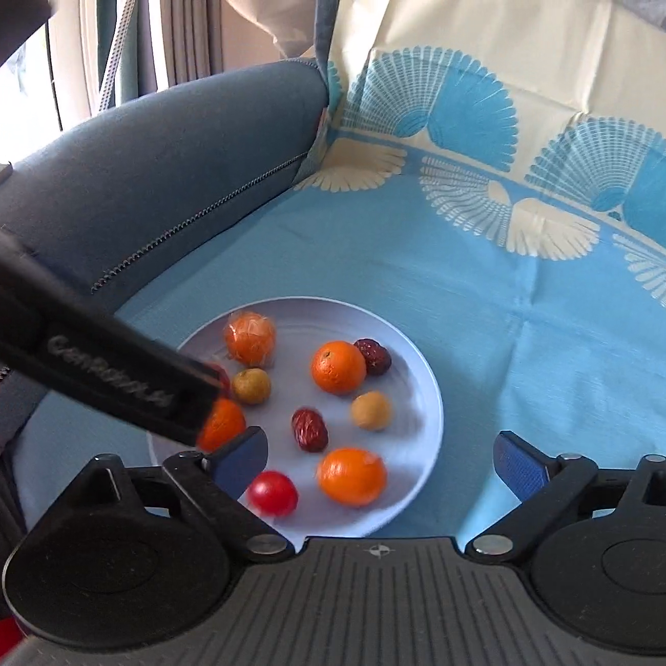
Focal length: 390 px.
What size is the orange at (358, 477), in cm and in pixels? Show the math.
Actual size ≈ 4.1 cm
Edge pixels: (318, 466), (385, 486)
Apparent size = √((385 − 318)² + (486 − 466)²) = 70 px
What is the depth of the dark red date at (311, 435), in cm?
25.4
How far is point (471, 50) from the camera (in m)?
0.41
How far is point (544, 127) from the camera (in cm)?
43.5
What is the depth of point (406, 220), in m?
0.45
